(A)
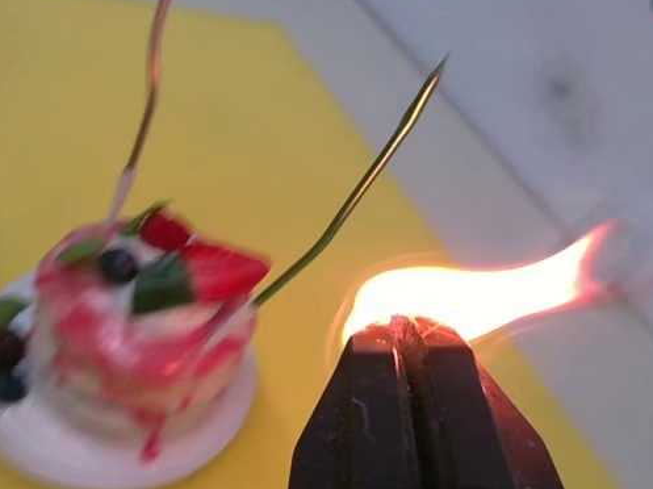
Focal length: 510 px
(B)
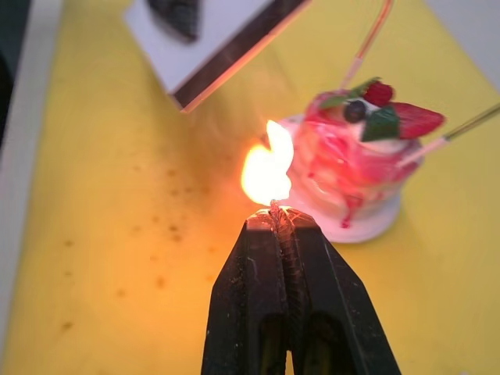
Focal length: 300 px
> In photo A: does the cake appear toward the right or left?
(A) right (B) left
B
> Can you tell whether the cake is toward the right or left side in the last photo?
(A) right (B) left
A
